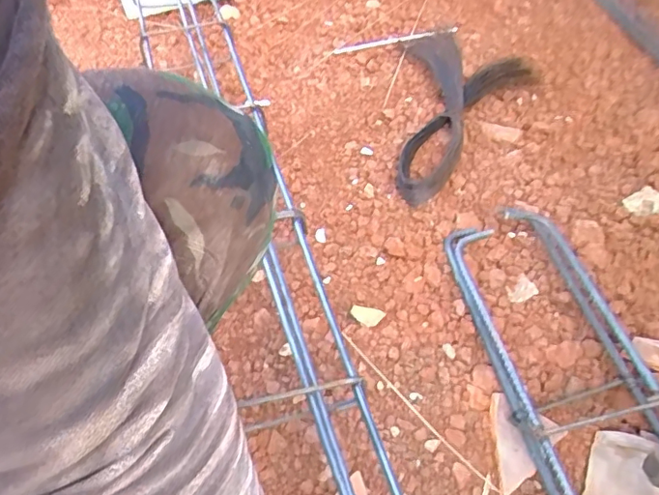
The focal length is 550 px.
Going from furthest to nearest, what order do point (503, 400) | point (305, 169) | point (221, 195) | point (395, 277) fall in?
point (305, 169) > point (395, 277) > point (503, 400) > point (221, 195)

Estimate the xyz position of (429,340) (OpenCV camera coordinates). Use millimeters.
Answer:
(123, 114, 677)

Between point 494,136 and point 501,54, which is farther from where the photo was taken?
point 501,54

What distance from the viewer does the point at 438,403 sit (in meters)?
0.630

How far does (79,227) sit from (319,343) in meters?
0.507

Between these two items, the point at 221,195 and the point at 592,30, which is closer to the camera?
the point at 221,195

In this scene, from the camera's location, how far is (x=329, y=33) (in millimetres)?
1114

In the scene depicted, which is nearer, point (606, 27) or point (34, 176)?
point (34, 176)

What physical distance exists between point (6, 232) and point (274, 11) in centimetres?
110.1

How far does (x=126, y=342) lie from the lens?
7.81 inches

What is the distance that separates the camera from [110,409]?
0.628 ft

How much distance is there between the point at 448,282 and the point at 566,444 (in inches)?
9.23

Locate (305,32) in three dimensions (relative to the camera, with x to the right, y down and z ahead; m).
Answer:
(-0.048, -0.438, 1.123)

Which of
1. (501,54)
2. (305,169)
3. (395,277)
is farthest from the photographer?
(501,54)

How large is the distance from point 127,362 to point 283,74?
90.7 cm

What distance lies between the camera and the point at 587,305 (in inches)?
27.28

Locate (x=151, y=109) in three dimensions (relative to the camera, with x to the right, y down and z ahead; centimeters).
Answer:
(-8.4, -6.5, 26.1)

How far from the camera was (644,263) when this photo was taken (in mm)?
746

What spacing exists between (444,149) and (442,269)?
0.231 metres

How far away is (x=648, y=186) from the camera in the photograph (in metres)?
0.853

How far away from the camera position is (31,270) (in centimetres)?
16.7

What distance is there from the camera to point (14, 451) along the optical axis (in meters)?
0.178

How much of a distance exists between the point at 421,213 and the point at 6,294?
677mm
